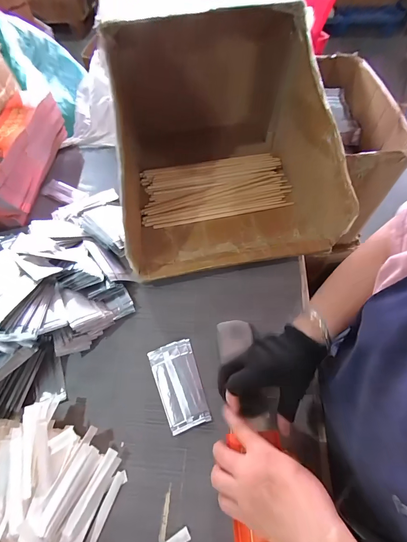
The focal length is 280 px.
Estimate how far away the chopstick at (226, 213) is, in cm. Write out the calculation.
Edge pixels: (142, 220), (292, 204)
Real size ≈ 31.3 cm
Size in pixels = √((292 - 142)² + (220 - 204)²) = 151 px
Distance = focal length × real size / size in pixels = 280 × 31.3 / 151 = 58.0 cm
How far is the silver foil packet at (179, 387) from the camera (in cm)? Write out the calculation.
Edge pixels: (166, 344), (191, 429)
Real size ≈ 13.3 cm
Size in pixels = √((191 - 166)² + (429 - 344)²) = 89 px
Distance = focal length × real size / size in pixels = 280 × 13.3 / 89 = 41.8 cm
